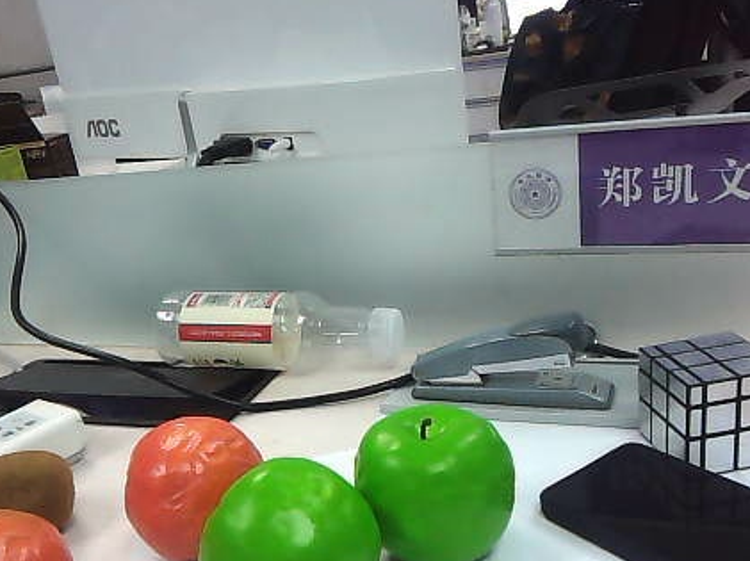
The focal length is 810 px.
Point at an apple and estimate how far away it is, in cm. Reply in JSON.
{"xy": [433, 462], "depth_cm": 37.3}
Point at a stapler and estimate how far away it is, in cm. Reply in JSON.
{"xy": [517, 365], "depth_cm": 54.2}
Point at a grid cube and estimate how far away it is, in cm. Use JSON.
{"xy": [711, 390], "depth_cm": 42.7}
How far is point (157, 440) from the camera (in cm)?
42.7
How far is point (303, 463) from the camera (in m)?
0.371
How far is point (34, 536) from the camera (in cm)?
37.2
